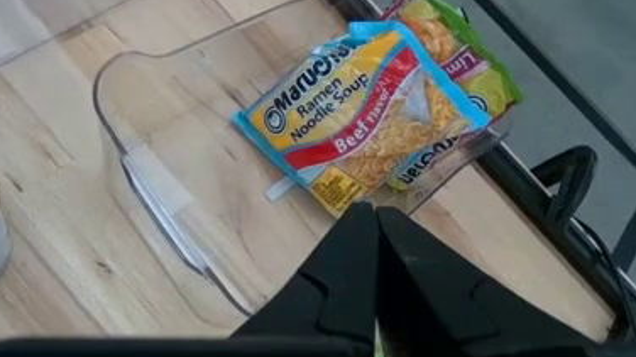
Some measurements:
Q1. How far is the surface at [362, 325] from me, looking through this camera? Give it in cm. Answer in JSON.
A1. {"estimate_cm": 6.3}

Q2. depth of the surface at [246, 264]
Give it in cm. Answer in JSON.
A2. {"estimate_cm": 38.8}

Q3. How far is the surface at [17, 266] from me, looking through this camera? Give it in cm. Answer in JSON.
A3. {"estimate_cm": 33.4}

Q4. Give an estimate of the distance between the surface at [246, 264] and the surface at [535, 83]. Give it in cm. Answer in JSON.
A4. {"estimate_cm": 184.3}

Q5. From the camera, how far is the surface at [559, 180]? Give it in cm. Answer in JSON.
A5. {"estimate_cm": 52.3}

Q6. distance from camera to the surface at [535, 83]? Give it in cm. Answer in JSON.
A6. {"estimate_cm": 197.5}

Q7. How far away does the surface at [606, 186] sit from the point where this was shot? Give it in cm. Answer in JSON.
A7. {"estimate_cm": 190.9}

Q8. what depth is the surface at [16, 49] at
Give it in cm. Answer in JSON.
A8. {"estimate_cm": 37.9}

